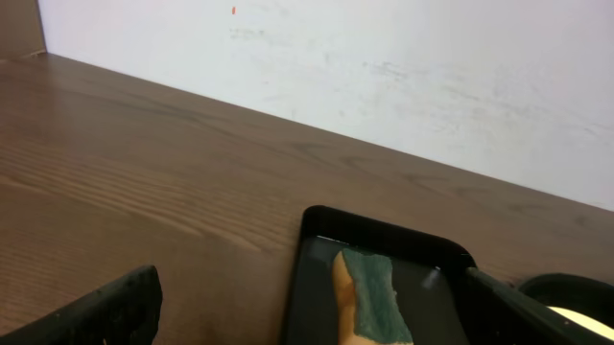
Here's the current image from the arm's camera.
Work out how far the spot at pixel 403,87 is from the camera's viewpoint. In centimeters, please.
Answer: 54.1cm, roughly.
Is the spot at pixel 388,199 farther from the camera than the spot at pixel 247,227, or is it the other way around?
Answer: The spot at pixel 388,199 is deeper.
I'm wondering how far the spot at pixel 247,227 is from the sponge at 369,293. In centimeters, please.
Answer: About 14.8cm apart.
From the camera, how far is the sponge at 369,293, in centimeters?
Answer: Somewhere near 26.4cm.
